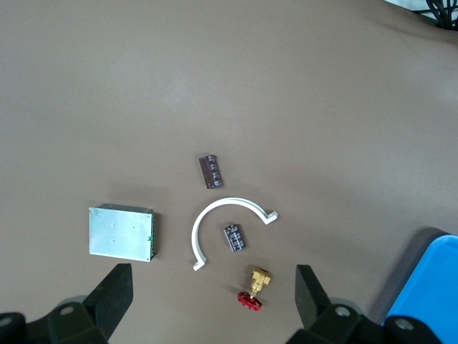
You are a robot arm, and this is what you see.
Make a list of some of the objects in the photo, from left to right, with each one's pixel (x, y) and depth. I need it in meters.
- silver metal box: [116, 231]; 0.547 m
- brass valve: [260, 277]; 0.543 m
- blue plastic bin: [430, 294]; 0.532 m

